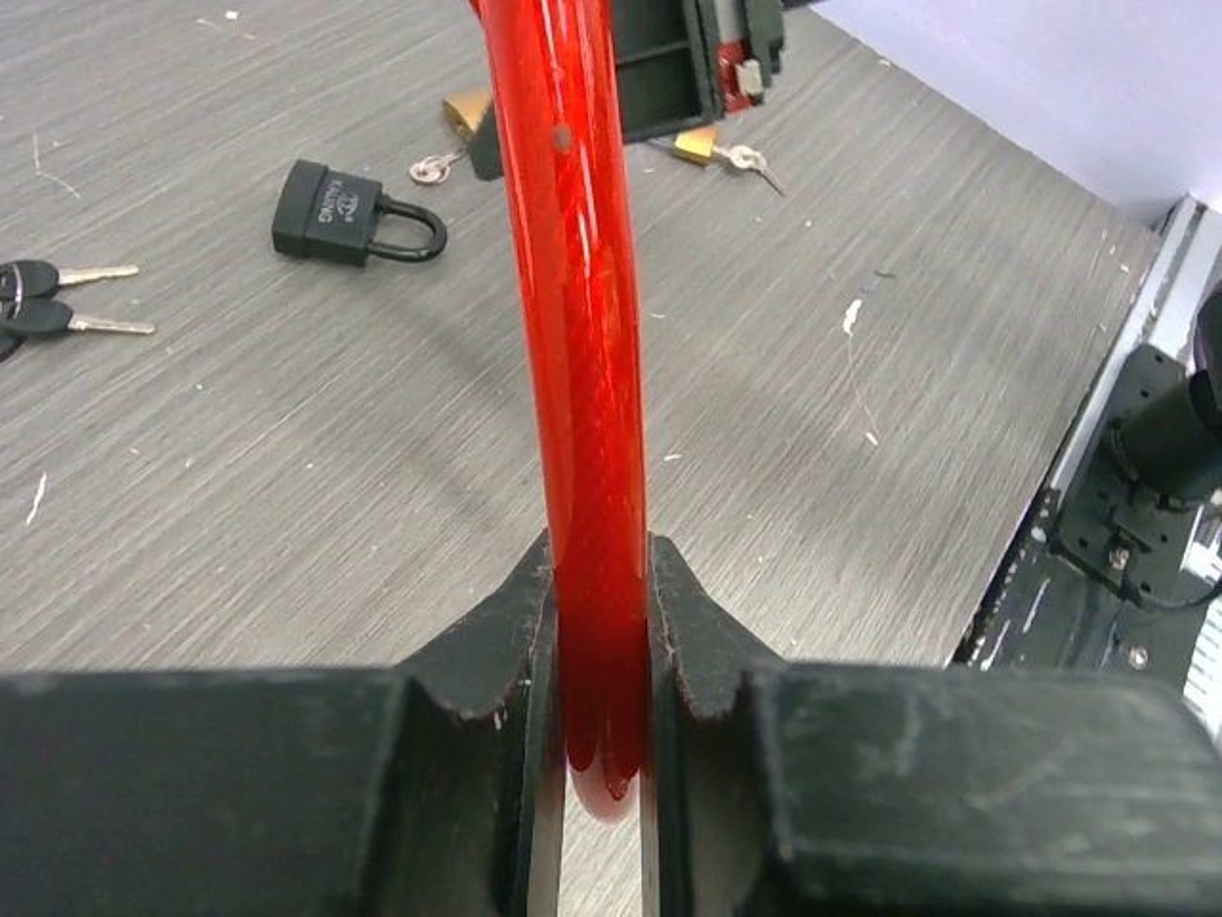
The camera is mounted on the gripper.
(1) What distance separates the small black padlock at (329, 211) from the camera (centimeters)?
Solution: 40.2 cm
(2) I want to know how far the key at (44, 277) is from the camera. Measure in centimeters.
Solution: 37.2 cm
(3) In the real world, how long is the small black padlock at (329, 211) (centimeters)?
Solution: 8.8 cm
